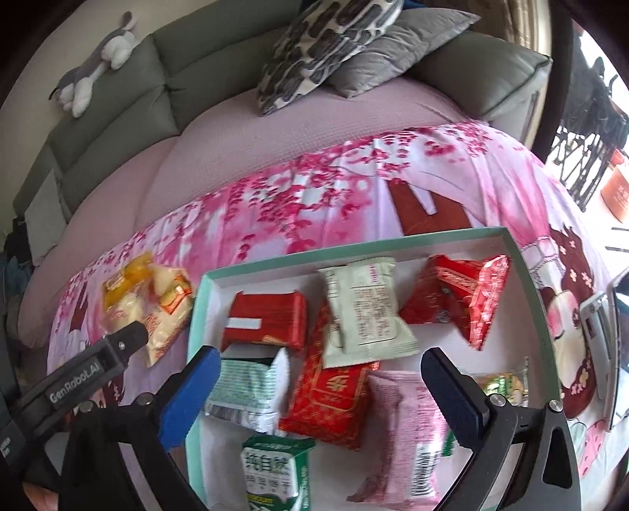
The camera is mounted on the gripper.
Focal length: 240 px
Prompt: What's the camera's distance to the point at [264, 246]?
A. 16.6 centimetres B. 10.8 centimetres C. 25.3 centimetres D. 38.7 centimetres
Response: C.

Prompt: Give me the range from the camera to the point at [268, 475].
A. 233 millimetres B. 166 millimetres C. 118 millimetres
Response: C.

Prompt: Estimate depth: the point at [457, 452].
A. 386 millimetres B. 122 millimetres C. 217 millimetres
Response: B.

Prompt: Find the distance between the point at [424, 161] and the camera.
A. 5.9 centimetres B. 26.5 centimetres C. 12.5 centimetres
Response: B.

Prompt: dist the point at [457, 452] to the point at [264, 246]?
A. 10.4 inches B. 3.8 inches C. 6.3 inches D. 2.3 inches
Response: A.

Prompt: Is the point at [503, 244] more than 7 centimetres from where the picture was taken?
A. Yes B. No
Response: A.

